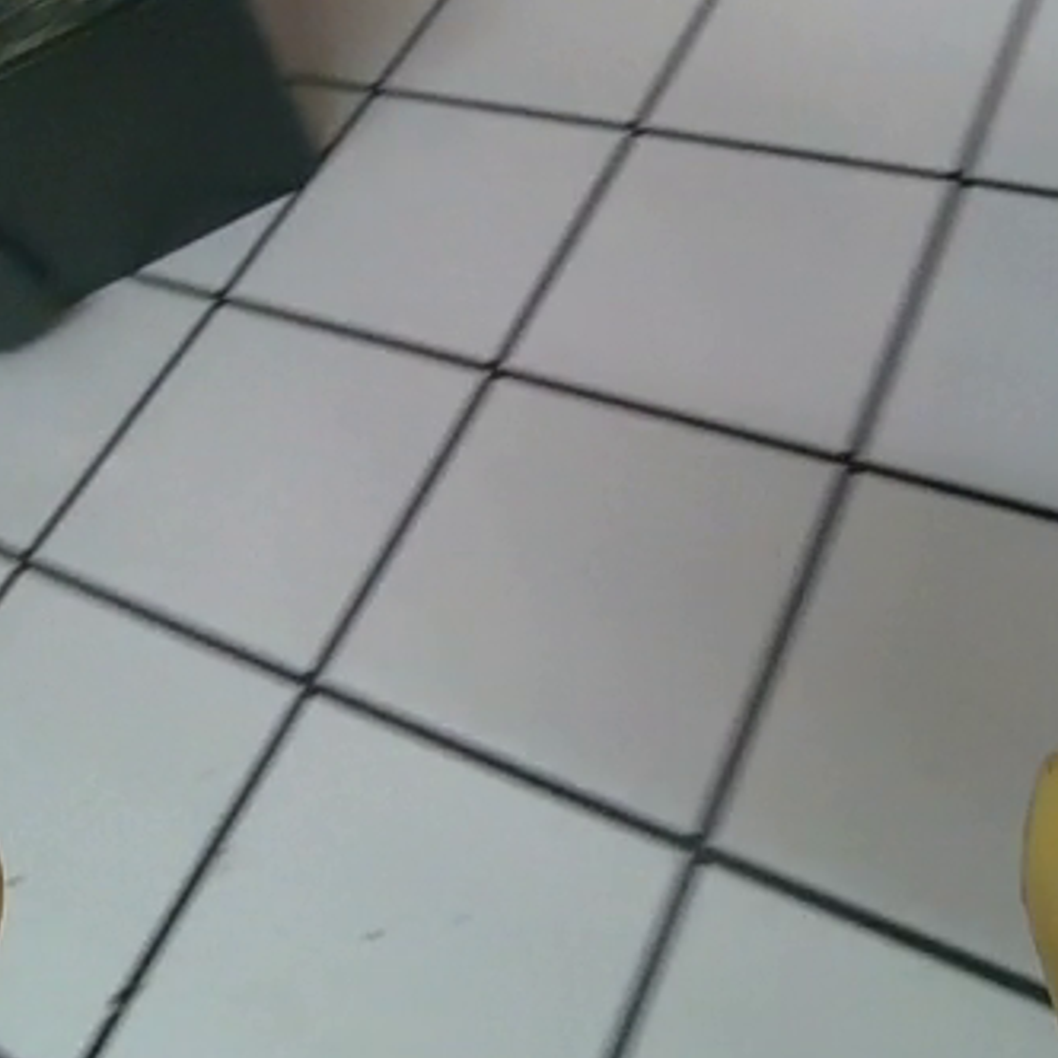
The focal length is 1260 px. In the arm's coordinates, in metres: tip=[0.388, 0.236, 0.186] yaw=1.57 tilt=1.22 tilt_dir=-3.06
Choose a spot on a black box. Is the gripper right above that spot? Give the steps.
Black box: at (17, 1)
Going straight down, the gripper lands: below the picture
Gap right in the picture: about -0.157 m
Gap up in the picture: about 0.295 m
Picture right, in the arm's axes = (cos(yaw), sin(yaw)) = (cos(1.57), sin(1.57)) = (0.001, 1.000)
Picture up, in the arm's axes = (-sin(yaw), cos(yaw)) = (-1.000, 0.001)
Move = gap right * picture right + gap up * picture up = -0.157 * (0.001, 1.000) + 0.295 * (-1.000, 0.001) = (-0.295, -0.157) m
New position = tip + move = (0.388, 0.236) + (-0.295, -0.157) = (0.093, 0.079) m
Length of the move = sqrt((-0.295)^2 + (-0.157)^2) = 0.334 m
Lined up (within 0.02 m)? 0.334 >= 0.02, so no
